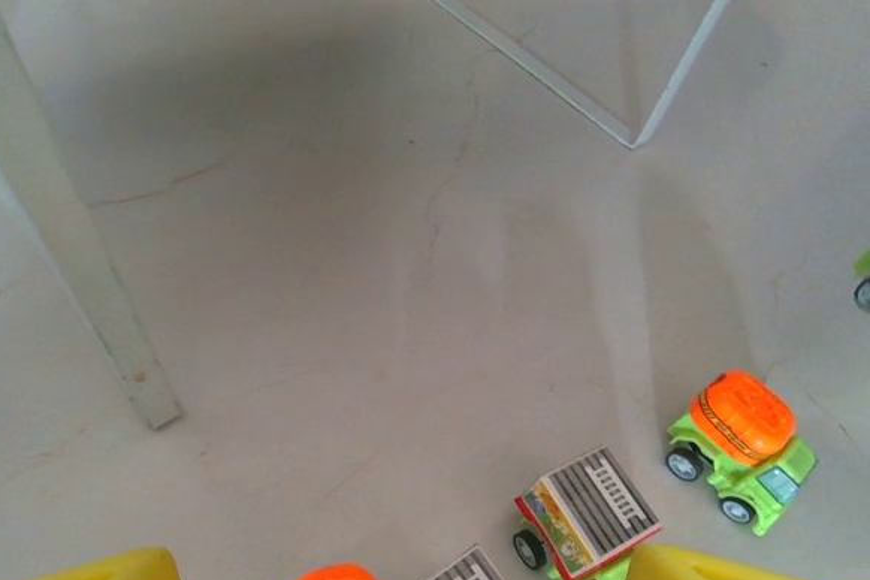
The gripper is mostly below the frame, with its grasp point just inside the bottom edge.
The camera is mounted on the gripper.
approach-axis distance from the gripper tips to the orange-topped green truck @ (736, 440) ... 95 mm.
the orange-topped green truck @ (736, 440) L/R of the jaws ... Right.
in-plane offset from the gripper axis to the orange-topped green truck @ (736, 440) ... 112 mm right, 37 mm down.
